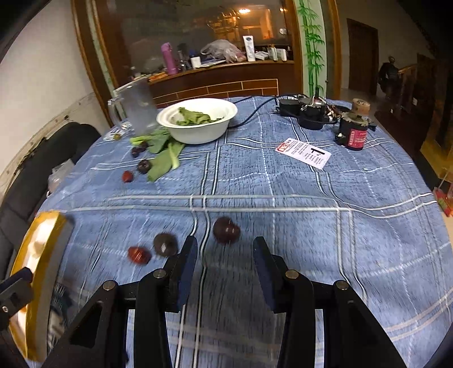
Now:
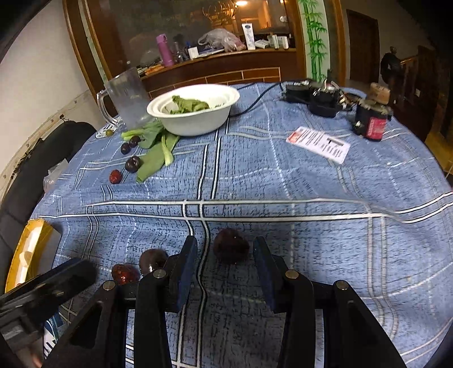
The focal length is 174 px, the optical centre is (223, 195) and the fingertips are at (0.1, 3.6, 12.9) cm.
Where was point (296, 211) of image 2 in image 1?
[276, 204]
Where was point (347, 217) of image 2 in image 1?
[317, 209]
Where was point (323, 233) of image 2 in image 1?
[298, 221]
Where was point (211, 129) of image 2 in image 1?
[212, 139]
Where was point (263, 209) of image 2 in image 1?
[251, 202]
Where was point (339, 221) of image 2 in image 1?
[311, 212]
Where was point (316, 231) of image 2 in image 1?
[292, 219]
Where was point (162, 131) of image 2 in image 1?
[169, 139]
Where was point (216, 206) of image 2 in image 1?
[215, 200]
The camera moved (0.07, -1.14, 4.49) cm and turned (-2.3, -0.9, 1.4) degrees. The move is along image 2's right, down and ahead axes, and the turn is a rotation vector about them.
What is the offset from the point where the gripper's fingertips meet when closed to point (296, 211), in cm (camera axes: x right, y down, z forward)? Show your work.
Match in image 1: (276, 204)
Lens distortion: too large to triangulate
Estimated depth ≈ 12.1 cm
Right of the camera ≈ 5.4 cm
Down from the camera ≈ 1.2 cm
Offset = (right, down, depth) − fingertips = (5.4, 1.2, 12.1) − (0.1, 3.6, 12.9) = (5.3, -2.4, -0.8) cm
Would closing now pinch that exact spot? no
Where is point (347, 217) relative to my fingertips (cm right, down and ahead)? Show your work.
Match in image 1: (317, 209)
Lens distortion: too large to triangulate
Estimated depth ≈ 11.1 cm
Right of the camera ≈ 9.8 cm
Down from the camera ≈ 1.8 cm
Offset = (right, down, depth) − fingertips = (9.8, 1.8, 11.1) − (0.1, 3.6, 12.9) = (9.7, -1.8, -1.8) cm
Would closing now pinch that exact spot? no
